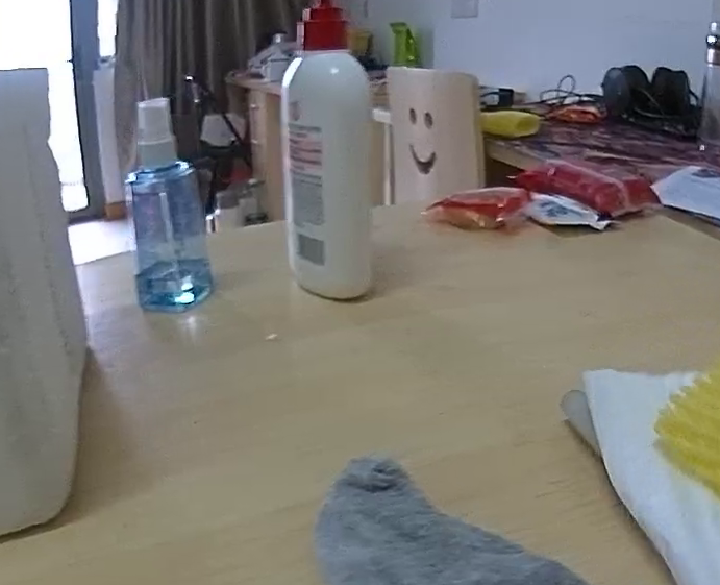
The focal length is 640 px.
the point at (340, 54) distance from viewpoint (cm): 34.6
closer to viewer the point at (620, 516) vs the point at (364, 274): point at (620, 516)
farthest of the point at (553, 237) and the point at (230, 427): point at (553, 237)
viewer distance to the point at (112, 574) (cm): 19.0
depth at the point at (683, 472) (cm): 18.8
Euclidean the point at (553, 237)–the point at (230, 427) (cm): 32.3
